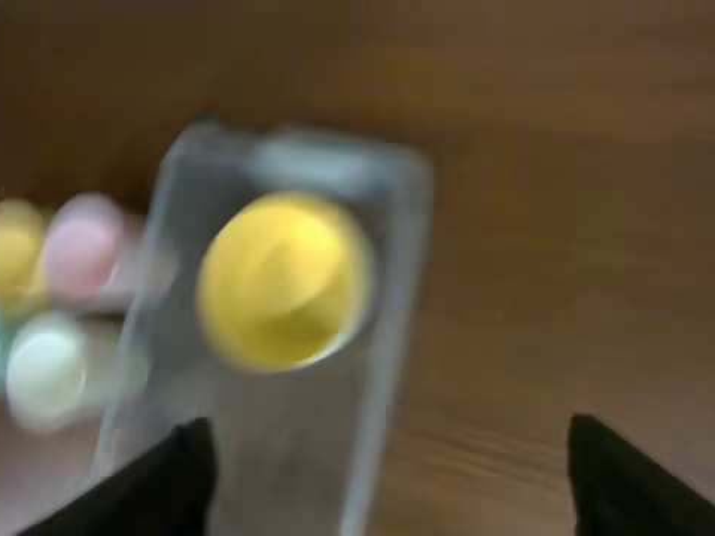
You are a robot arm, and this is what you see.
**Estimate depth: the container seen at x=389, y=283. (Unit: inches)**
15.5

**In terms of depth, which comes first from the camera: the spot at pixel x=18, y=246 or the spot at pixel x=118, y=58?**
spot at pixel x=18, y=246

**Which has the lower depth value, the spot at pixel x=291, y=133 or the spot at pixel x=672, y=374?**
spot at pixel x=672, y=374

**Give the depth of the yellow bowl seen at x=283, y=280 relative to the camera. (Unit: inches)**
15.5

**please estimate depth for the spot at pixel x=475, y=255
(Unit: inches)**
14.8

